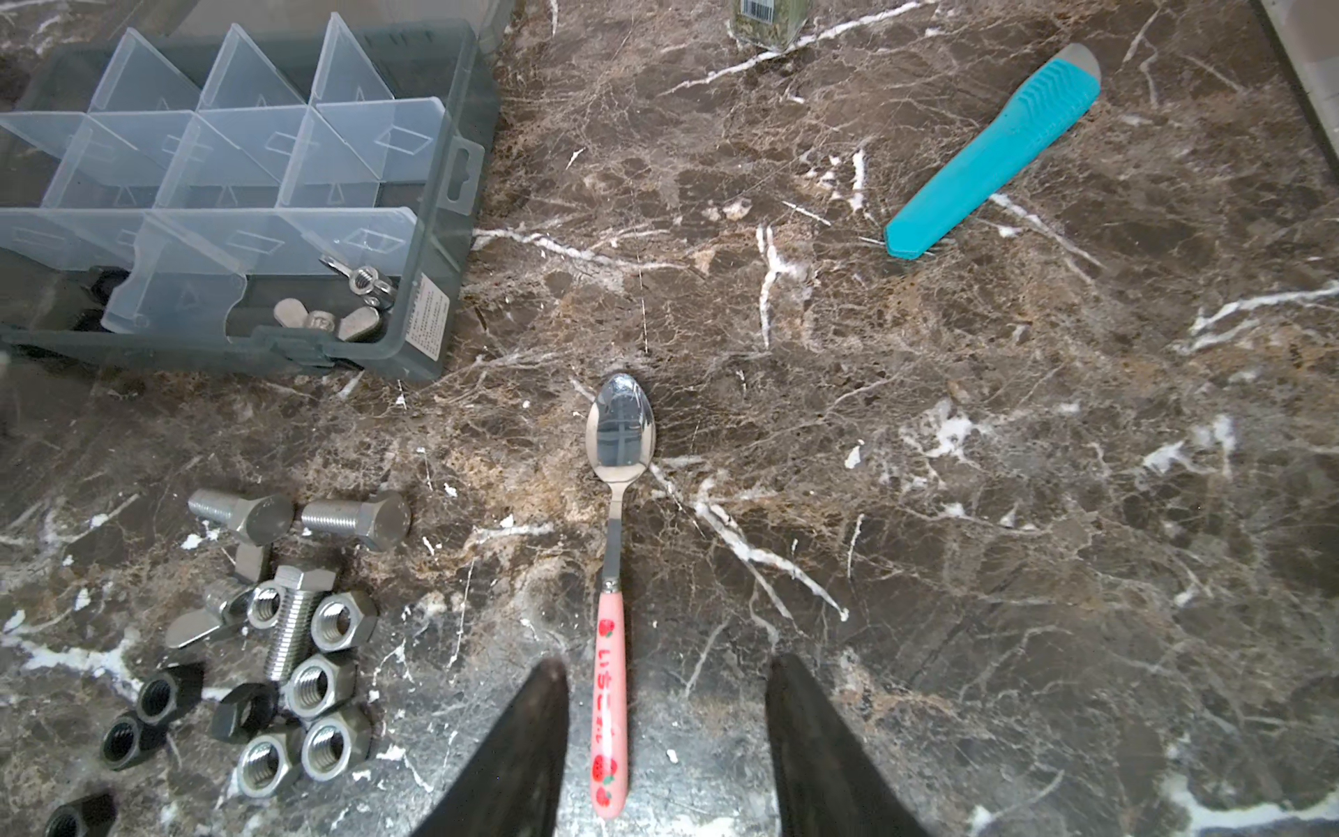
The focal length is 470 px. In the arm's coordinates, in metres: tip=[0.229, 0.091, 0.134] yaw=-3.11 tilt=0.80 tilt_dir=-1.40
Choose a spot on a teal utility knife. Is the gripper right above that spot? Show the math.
Teal utility knife: at (1053, 100)
Where the gripper would land: (703, 625)
Gap right in the image ~ 0.196 m
Gap up in the image ~ 0.247 m
Image right, in the arm's axes = (cos(yaw), sin(yaw)) = (cos(-3.11), sin(-3.11)) = (-1.000, -0.032)
Image up, in the arm's axes = (-sin(yaw), cos(yaw)) = (0.032, -1.000)
Move = gap right * image right + gap up * image up = 0.196 * (-1.000, -0.032) + 0.247 * (0.032, -1.000) = (-0.188, -0.253) m
Target = tip + move = (0.229, 0.091) + (-0.188, -0.253) = (0.041, -0.162) m
Length of the move = sqrt((-0.188)**2 + (-0.253)**2) = 0.315 m
Lined up (within 0.02 m)? 0.315 >= 0.02, so no
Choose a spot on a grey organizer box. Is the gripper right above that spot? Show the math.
Grey organizer box: at (220, 176)
Where the gripper would land: (703, 625)
Gap right in the image ~ -0.275 m
Gap up in the image ~ 0.231 m
Image right, in the arm's axes = (cos(yaw), sin(yaw)) = (cos(-3.11), sin(-3.11)) = (-1.000, -0.032)
Image up, in the arm's axes = (-sin(yaw), cos(yaw)) = (0.032, -1.000)
Move = gap right * image right + gap up * image up = -0.275 * (-1.000, -0.032) + 0.231 * (0.032, -1.000) = (0.282, -0.222) m
Target = tip + move = (0.229, 0.091) + (0.282, -0.222) = (0.511, -0.131) m
Length of the move = sqrt(0.282**2 + (-0.222)**2) = 0.359 m
Lined up (within 0.02 m)? 0.359 >= 0.02, so no
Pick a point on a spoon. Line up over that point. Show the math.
Spoon: at (621, 425)
Where the gripper would land: (703, 625)
Gap right in the image ~ -0.035 m
Gap up in the image ~ 0.083 m
Image right, in the arm's axes = (cos(yaw), sin(yaw)) = (cos(-3.11), sin(-3.11)) = (-1.000, -0.032)
Image up, in the arm's axes = (-sin(yaw), cos(yaw)) = (0.032, -1.000)
Move = gap right * image right + gap up * image up = -0.035 * (-1.000, -0.032) + 0.083 * (0.032, -1.000) = (0.038, -0.082) m
Target = tip + move = (0.229, 0.091) + (0.038, -0.082) = (0.267, 0.009) m
Length of the move = sqrt(0.038**2 + (-0.082)**2) = 0.090 m
Lined up already (within 0.02 m)? 0.090 >= 0.02, so no
